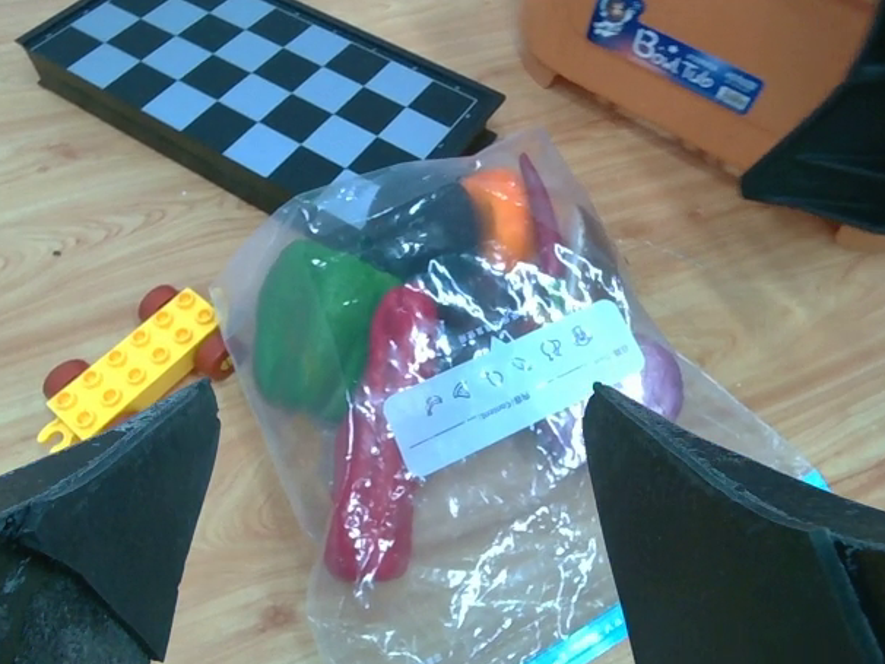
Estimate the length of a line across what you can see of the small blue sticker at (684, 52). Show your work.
Actual size ≈ 11.6 cm
Edges: (596, 10), (762, 90)
Size in the image = √((762 - 596)² + (90 - 10)²) = 184 px
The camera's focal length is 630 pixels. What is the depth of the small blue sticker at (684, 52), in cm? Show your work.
Depth = focal length · actual size / size in the image = 630 · 11.6 / 184 = 39.7 cm
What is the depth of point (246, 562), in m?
0.311
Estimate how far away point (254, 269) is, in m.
0.330
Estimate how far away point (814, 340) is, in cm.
39.4
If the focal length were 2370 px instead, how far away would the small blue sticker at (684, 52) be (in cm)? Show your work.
Depth = focal length · actual size / size in the image = 2370 · 11.6 / 184 = 149.4 cm
